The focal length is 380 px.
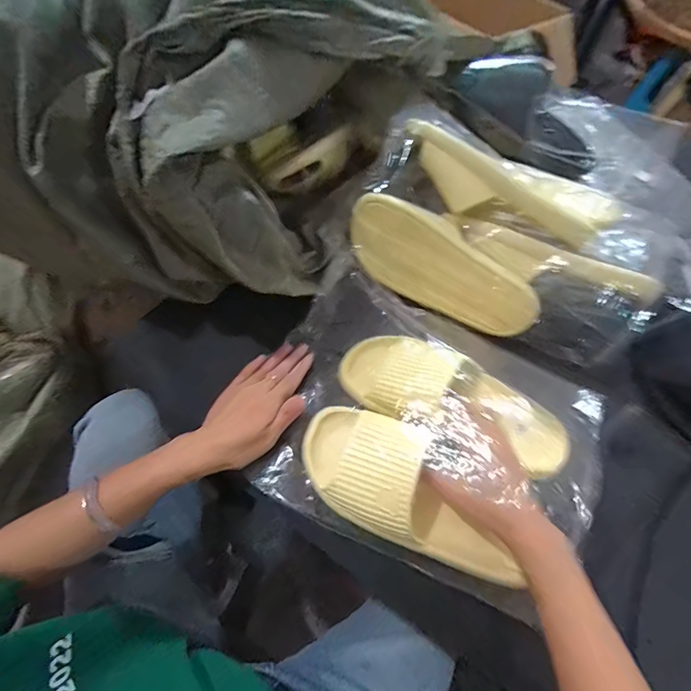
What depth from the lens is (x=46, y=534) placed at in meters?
0.332

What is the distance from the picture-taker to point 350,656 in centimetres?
48.9

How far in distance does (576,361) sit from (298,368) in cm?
33.4

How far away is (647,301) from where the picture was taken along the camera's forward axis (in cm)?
42.6

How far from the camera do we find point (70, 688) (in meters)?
0.290

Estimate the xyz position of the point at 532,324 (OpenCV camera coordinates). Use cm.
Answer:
(22.9, -2.6, 46.9)

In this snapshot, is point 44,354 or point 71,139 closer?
point 71,139

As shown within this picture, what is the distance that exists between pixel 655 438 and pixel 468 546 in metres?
0.265

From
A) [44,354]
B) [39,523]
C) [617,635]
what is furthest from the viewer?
[44,354]

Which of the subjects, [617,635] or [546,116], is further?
[546,116]

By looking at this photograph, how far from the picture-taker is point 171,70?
1.045ft

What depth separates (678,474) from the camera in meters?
0.421

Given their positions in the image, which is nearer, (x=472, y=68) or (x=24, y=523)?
(x=24, y=523)

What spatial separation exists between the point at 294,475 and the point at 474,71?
2.007 feet

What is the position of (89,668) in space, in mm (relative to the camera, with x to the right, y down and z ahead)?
(-206, 259, 307)

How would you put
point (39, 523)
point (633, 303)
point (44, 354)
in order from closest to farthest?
point (39, 523)
point (633, 303)
point (44, 354)

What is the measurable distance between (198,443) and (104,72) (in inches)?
13.95

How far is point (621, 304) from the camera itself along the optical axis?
1.420ft

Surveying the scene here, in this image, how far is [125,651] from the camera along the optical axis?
338 mm

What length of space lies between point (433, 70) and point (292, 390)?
18.99 inches

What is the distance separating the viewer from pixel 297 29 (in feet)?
1.319

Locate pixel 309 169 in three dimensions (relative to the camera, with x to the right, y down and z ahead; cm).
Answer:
(-4.6, -22.6, 49.2)

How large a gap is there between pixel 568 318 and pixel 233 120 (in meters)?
0.420
